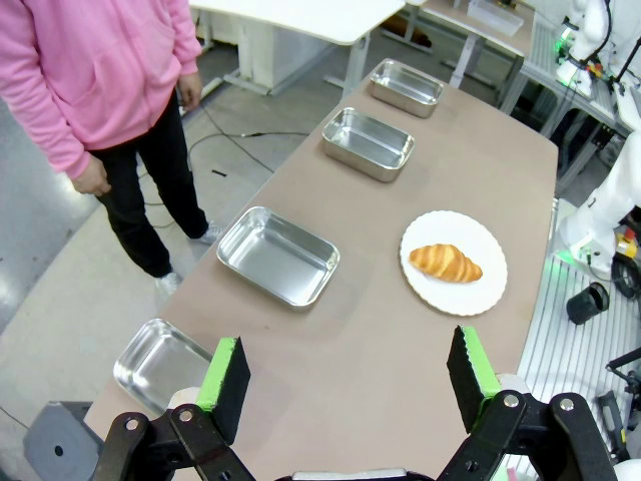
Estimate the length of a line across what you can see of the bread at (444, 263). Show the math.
True size ~ 6.6 cm
Opposite edges: (443, 280), (447, 244)
Size in pixels = sqrt((447 - 443)**2 + (280 - 244)**2) = 36 px
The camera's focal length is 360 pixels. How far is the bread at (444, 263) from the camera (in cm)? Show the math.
Distance from the camera = focal length * true size / size in pixels = 360 * 6.6 / 36 = 66.0 cm
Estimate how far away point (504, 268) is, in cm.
66.2
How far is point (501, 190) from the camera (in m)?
0.787
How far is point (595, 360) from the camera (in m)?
0.743
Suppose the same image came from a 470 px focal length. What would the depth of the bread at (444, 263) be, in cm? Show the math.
Distance from the camera = focal length * true size / size in pixels = 470 * 6.6 / 36 = 86.2 cm
